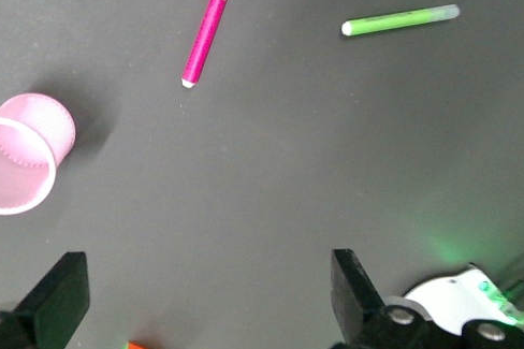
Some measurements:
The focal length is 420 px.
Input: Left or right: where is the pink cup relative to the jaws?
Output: left
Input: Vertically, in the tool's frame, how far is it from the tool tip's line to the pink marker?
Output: 14.9 centimeters up
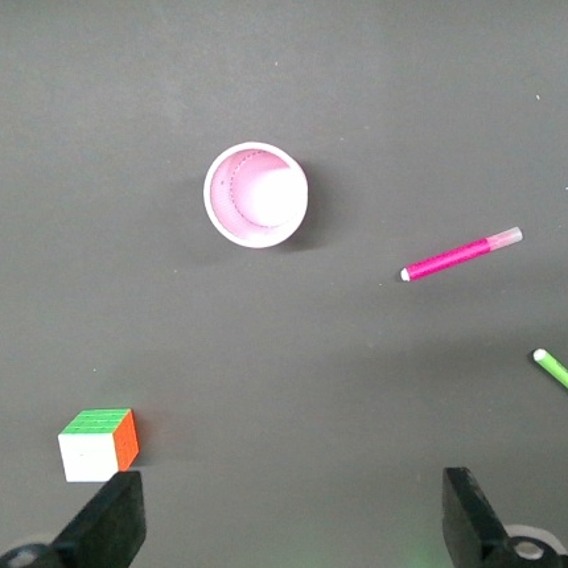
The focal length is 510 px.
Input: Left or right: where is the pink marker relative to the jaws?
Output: right
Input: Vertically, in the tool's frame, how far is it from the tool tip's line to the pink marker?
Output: 9.9 centimeters up
